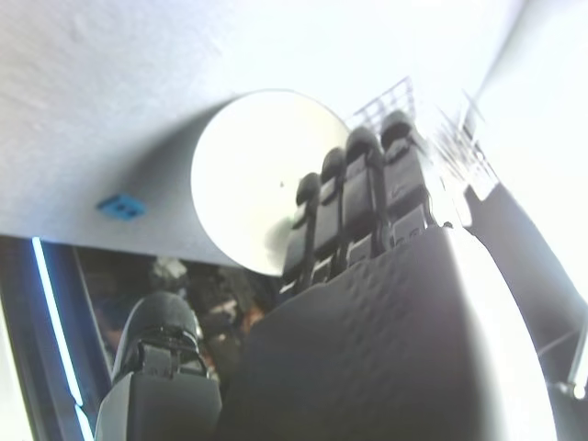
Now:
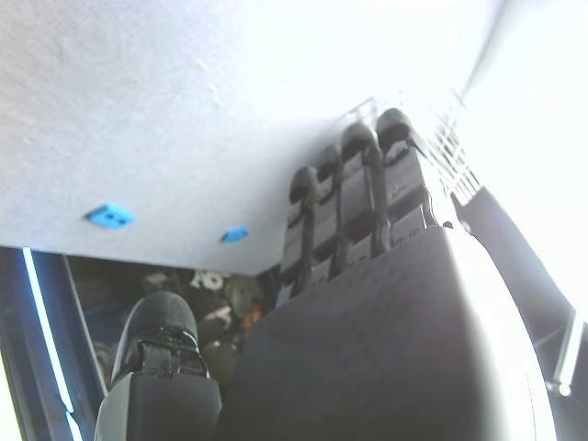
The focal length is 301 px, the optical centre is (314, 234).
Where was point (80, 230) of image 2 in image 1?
[91, 220]
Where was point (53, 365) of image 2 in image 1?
[63, 356]
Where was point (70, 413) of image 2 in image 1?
[79, 406]
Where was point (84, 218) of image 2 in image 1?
[96, 208]
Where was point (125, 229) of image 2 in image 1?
[136, 220]
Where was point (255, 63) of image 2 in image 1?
[275, 48]
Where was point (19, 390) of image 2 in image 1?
[29, 381]
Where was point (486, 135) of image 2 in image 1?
[505, 129]
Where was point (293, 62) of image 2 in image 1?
[313, 47]
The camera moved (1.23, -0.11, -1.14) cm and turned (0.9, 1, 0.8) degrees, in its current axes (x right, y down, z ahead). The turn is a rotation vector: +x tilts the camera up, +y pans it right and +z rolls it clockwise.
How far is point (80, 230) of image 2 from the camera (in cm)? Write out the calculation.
Same point in image 1: (91, 220)
Lens distortion: small
Without the rotation = (91, 220) rotated by (-0.9, -1, -0.8) degrees = (83, 228)
Disparity in x = 83 − 80 = 3 px, too small to triangulate
Estimated depth ≈ 34.8 cm
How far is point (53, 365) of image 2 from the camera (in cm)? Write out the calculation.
Same point in image 1: (63, 356)
Lens distortion: small
Without the rotation = (63, 356) rotated by (-0.9, -1, -0.8) degrees = (54, 367)
Disparity in y = 367 − 365 = 2 px, too small to triangulate
Estimated depth ≈ 48.4 cm
